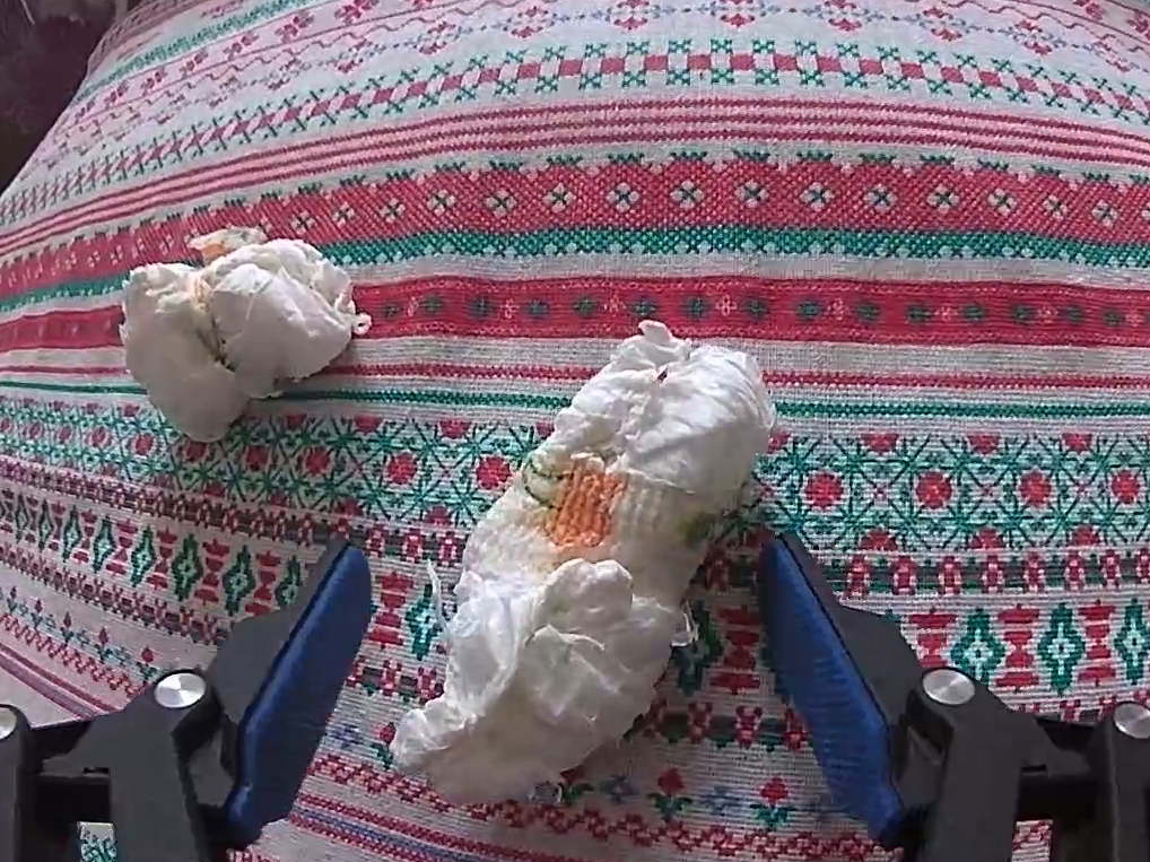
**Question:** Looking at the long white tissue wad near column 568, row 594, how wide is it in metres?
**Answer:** 0.038 metres

